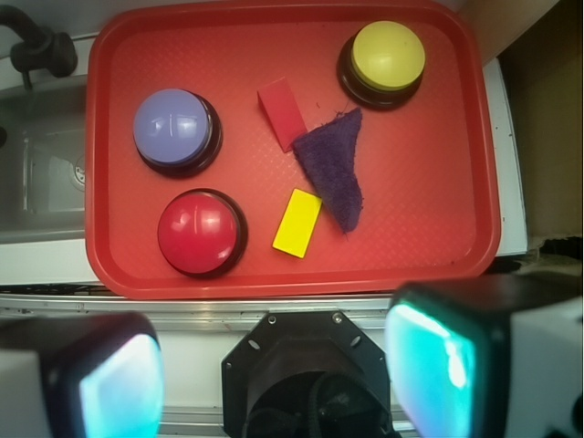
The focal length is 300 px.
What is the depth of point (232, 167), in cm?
30.2
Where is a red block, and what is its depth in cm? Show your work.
Location: (281, 113)
Edges: (269, 83), (295, 139)
Span in the image = sqrt((295 - 269)^2 + (139 - 83)^2) = 62 px
Actual span ≈ 5.7 cm
Depth = focal length * actual span / span in the image = 300 * 5.7 / 62 = 27.6 cm
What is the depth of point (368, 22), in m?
0.311
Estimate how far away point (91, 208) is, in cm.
29.1
